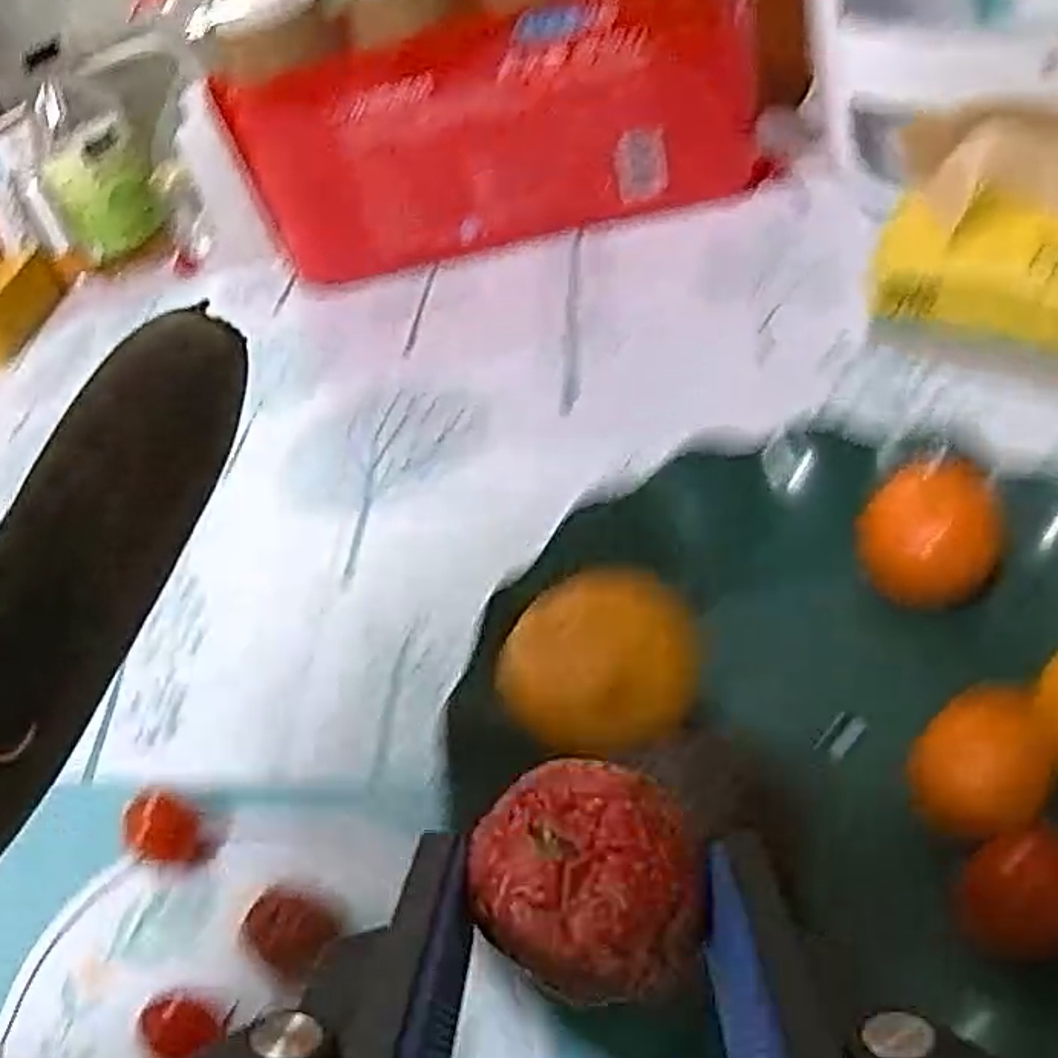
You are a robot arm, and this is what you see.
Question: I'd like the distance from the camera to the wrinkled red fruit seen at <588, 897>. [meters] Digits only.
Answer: 0.105

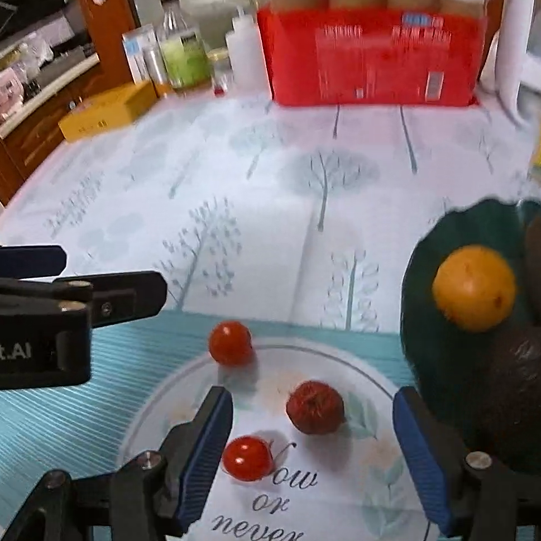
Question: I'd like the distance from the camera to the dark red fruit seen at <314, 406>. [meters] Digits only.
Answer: 0.174

